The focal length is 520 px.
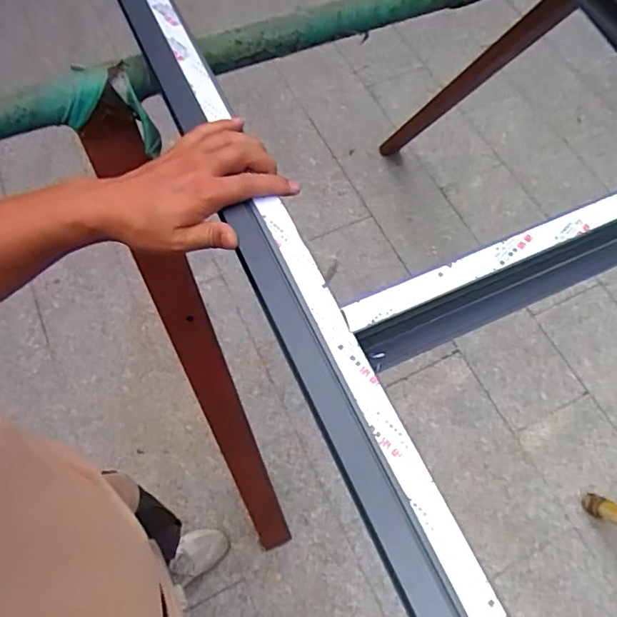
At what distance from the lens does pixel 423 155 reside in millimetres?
2022

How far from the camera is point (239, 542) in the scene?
1.451m

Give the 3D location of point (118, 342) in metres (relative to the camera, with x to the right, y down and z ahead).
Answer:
(-0.634, 0.113, 1.738)

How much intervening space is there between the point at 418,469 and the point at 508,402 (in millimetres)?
1379

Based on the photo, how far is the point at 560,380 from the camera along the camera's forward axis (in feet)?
5.522

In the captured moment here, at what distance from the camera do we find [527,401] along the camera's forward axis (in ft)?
5.437

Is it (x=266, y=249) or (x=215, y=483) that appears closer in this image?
(x=266, y=249)

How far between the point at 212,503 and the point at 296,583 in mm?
320

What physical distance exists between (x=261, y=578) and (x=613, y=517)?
96.6 centimetres

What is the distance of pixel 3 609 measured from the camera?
0.892ft

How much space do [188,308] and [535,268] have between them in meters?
0.598

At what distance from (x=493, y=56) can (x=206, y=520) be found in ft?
4.818

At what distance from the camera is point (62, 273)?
185.7 centimetres

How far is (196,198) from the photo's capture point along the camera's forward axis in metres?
0.502

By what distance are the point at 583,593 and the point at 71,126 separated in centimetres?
164.1

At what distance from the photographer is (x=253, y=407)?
5.394 ft

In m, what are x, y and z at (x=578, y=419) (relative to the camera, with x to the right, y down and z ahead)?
(0.837, 0.345, 1.620)

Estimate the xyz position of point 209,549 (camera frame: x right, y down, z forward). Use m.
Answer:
(-0.267, 0.650, 1.407)

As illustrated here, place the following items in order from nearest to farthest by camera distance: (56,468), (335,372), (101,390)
1. (56,468)
2. (335,372)
3. (101,390)

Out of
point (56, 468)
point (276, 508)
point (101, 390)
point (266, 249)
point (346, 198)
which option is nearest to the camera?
point (56, 468)

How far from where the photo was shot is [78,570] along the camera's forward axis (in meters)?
0.341

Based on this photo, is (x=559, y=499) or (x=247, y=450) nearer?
(x=247, y=450)

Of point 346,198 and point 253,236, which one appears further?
point 346,198
